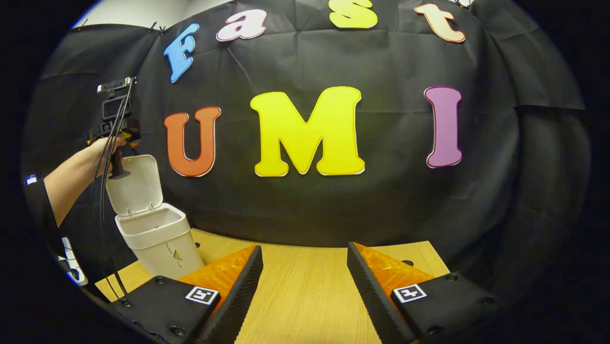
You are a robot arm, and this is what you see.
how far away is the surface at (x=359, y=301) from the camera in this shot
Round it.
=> Approximately 0.42 m
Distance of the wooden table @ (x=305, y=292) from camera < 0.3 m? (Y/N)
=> N
